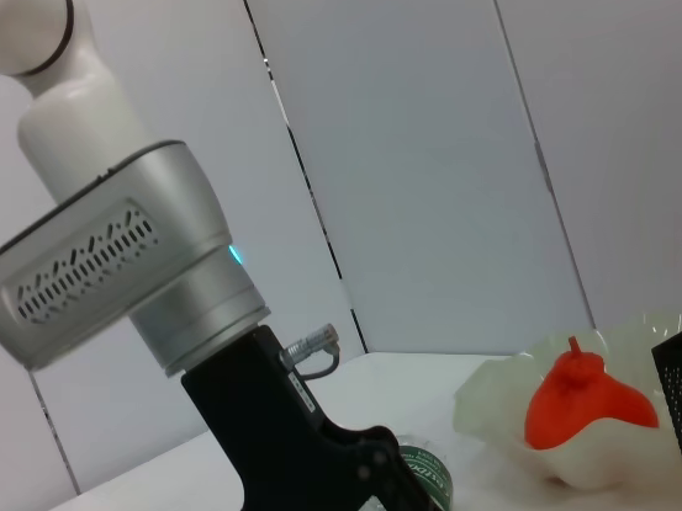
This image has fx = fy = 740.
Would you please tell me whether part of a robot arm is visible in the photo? Yes, part of a robot arm is visible.
Checking: how far is the point near (x=433, y=475) from my camera right now? Around 44.8 cm
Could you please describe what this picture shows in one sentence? A white and silver robot arm with a black gripper reaches down to a white table, beside a green-labelled item and a pale, wavy-edged bowl holding a red object, with light grey panels behind.
Out of the spot at (x=454, y=291) and the spot at (x=477, y=501), which is closer in? The spot at (x=477, y=501)
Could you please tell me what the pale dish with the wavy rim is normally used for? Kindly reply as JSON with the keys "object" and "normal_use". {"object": "bowl", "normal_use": "holding or serving food, such as fruit"}
